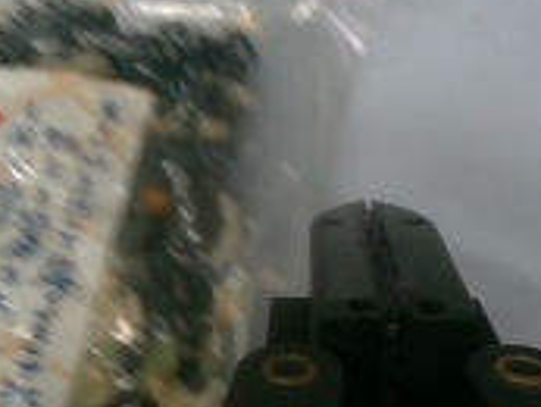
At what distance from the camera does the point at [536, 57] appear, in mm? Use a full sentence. The point at [536, 57] sits 151mm from the camera.
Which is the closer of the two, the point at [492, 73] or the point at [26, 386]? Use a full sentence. Comparing the point at [492, 73] and the point at [26, 386], the smaller distance from the camera belongs to the point at [26, 386].
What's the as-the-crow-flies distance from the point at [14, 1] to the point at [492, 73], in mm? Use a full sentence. The vector from the point at [14, 1] to the point at [492, 73] has a length of 103mm.
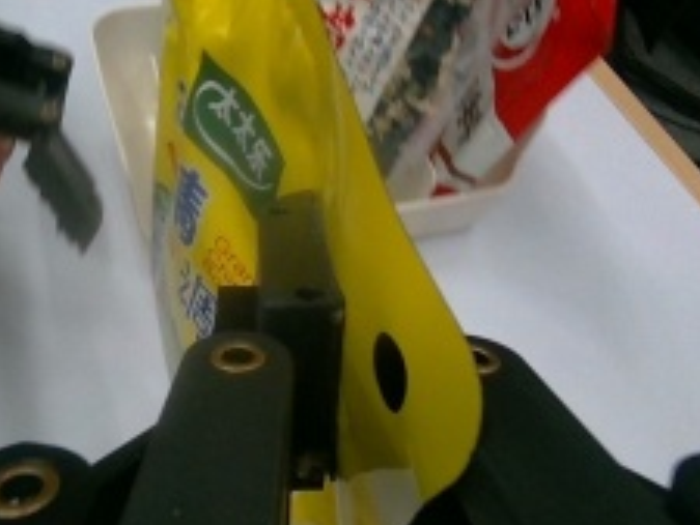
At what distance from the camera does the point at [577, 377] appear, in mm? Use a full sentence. The point at [577, 377] sits 400mm from the camera.
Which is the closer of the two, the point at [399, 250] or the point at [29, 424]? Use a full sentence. Comparing the point at [399, 250] and the point at [29, 424], the smaller distance from the camera belongs to the point at [399, 250].
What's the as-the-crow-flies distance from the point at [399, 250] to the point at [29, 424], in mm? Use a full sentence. The vector from the point at [399, 250] to the point at [29, 424] has a length of 296mm.
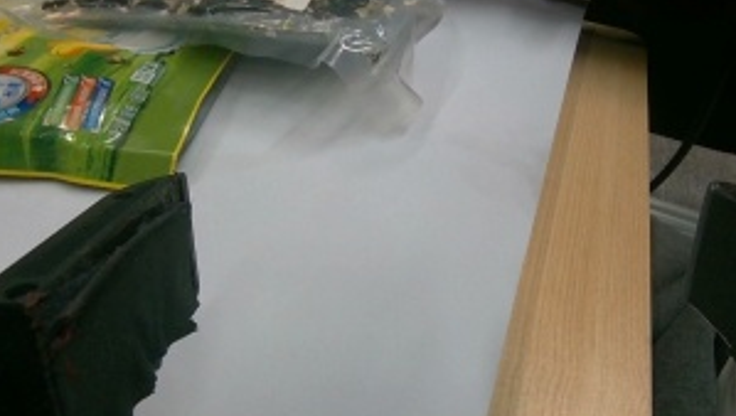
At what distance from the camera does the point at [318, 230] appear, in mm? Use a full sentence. The point at [318, 230] sits 201mm from the camera.
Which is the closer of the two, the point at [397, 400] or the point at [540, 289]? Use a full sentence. Comparing the point at [397, 400] and the point at [540, 289], the smaller distance from the camera belongs to the point at [397, 400].
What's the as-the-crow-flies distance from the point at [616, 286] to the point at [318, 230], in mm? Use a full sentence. The vector from the point at [616, 286] to the point at [318, 230] has a length of 124mm.
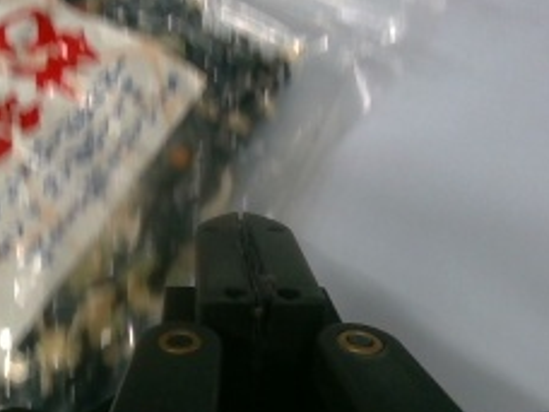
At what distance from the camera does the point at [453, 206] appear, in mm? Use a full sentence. The point at [453, 206] sits 146mm from the camera.
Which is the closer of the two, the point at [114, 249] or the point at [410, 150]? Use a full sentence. Comparing the point at [114, 249] and the point at [410, 150], the smaller distance from the camera belongs to the point at [114, 249].
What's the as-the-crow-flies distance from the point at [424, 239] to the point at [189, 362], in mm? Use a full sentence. The vector from the point at [424, 239] to the point at [189, 362] has a length of 92mm.
